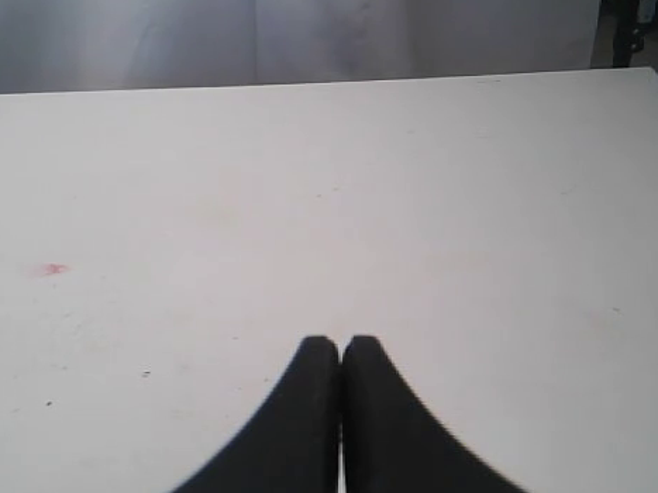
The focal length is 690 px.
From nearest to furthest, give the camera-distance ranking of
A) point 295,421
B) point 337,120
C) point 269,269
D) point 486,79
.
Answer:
1. point 295,421
2. point 269,269
3. point 337,120
4. point 486,79

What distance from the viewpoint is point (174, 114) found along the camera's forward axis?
63.3 centimetres

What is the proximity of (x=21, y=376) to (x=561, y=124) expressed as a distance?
1.451 feet

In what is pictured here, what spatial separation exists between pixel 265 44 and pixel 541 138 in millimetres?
387

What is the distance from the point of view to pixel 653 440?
12.61 inches

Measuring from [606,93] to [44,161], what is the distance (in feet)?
1.596

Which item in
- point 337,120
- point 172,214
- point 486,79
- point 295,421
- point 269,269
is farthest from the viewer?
point 486,79

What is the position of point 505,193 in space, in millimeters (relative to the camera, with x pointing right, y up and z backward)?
(125, 38, -494)

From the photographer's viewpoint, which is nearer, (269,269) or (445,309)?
(445,309)

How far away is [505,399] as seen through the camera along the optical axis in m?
0.344

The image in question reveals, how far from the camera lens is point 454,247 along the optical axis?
447mm

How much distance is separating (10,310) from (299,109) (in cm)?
31.1

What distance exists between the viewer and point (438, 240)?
1.487ft

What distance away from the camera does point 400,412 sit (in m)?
0.089

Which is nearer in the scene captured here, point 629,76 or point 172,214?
point 172,214

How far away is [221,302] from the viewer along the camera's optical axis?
41.5cm

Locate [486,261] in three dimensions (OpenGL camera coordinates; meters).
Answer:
(0.098, -0.009, -0.433)

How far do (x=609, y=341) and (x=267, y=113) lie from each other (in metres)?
0.368

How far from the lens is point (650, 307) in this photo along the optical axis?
15.39 inches

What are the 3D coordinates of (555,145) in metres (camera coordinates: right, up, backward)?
(0.178, 0.079, -0.547)

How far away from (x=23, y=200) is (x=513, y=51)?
0.592m

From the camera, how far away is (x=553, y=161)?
1.735 feet

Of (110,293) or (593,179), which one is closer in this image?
(110,293)
